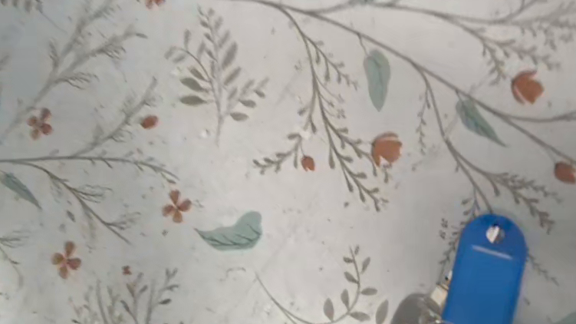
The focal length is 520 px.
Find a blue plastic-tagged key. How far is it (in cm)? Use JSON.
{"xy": [485, 285], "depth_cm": 16.8}
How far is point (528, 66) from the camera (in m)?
0.183
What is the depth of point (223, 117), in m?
0.211
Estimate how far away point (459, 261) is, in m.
0.172
